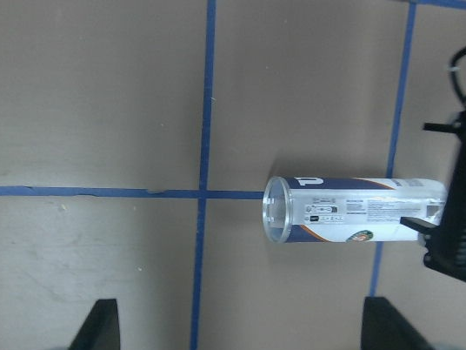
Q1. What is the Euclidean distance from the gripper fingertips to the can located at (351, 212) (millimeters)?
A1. 312 millimetres.

